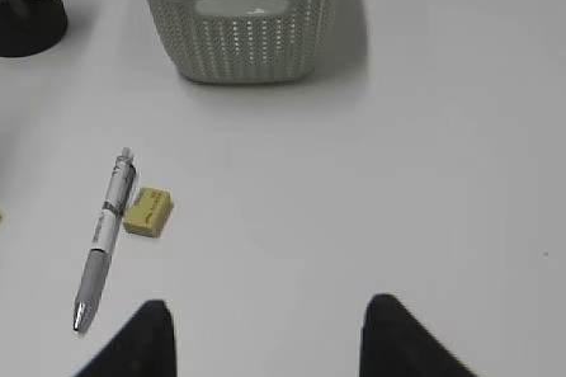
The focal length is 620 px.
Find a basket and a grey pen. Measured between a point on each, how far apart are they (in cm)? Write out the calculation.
Basket: pixel (230, 22), depth ≈ 43.6 cm
Grey pen: pixel (123, 175), depth ≈ 42.9 cm
Difference in the image plane ≈ 13.0 cm
Depth difference = 43.6 - 42.9 = 0.7 cm
Distance = √(difference in the image plane² + depth difference²) = √(13.0² + 0.7²) = 13.0 cm
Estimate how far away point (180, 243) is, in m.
0.404
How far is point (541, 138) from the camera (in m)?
0.455
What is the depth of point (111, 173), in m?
0.443
